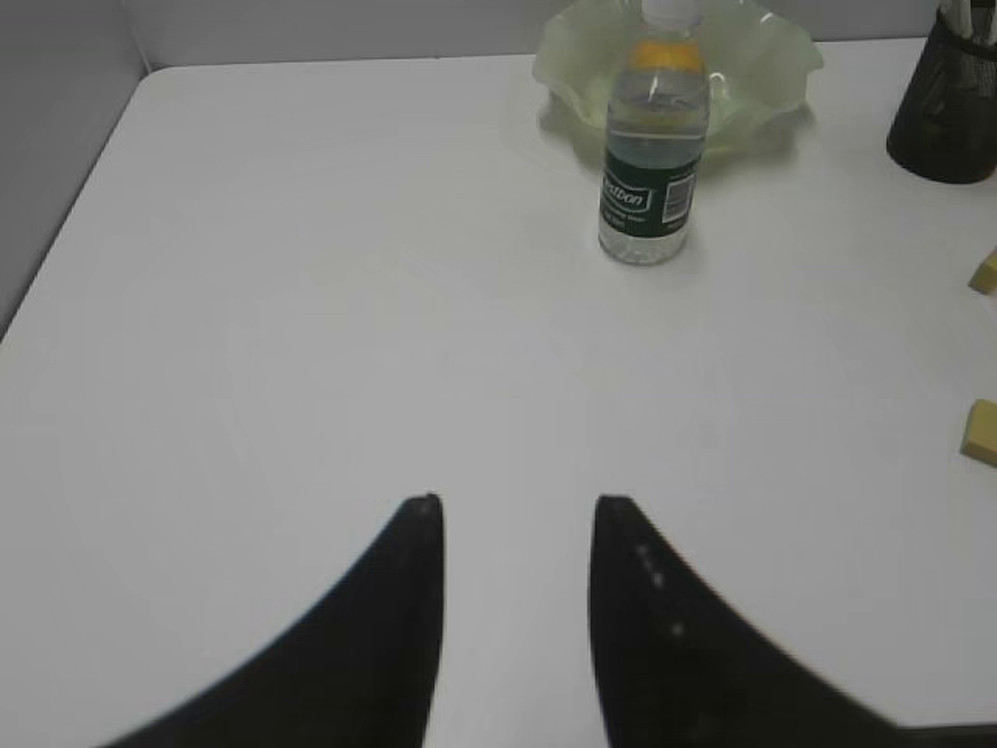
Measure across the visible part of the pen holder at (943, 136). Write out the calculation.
True size ≈ 9.3 cm
Edges: (931, 178), (985, 47)
Size in the image = √((985 - 931)² + (178 - 47)²) = 142 px
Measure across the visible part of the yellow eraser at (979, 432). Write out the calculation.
True size ≈ 3.3 cm
Edges: (979, 401), (979, 460)
Size in the image = 460 - 401 = 59 px
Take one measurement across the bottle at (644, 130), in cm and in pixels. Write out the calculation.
True size ≈ 5.5 cm
Edges: (608, 127), (704, 135)
Size in the image = √((704 - 608)² + (135 - 127)²) = 96 px
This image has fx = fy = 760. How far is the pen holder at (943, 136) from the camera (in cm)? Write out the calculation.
Distance from the camera = focal length · true size / size in the image = 760 · 9.3 / 142 = 49.8 cm
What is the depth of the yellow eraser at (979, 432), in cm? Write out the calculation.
Distance from the camera = focal length · true size / size in the image = 760 · 3.3 / 59 = 42.5 cm
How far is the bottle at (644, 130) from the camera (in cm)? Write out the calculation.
Distance from the camera = focal length · true size / size in the image = 760 · 5.5 / 96 = 43.5 cm
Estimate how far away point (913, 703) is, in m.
0.320
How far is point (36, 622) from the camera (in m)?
0.350
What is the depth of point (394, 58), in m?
0.689
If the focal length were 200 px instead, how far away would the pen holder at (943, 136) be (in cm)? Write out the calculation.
Distance from the camera = focal length · true size / size in the image = 200 · 9.3 / 142 = 13.1 cm
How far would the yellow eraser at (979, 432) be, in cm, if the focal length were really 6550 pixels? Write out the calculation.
Distance from the camera = focal length · true size / size in the image = 6550 · 3.3 / 59 = 366.4 cm
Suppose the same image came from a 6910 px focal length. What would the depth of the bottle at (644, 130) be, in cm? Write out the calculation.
Distance from the camera = focal length · true size / size in the image = 6910 · 5.5 / 96 = 395.9 cm
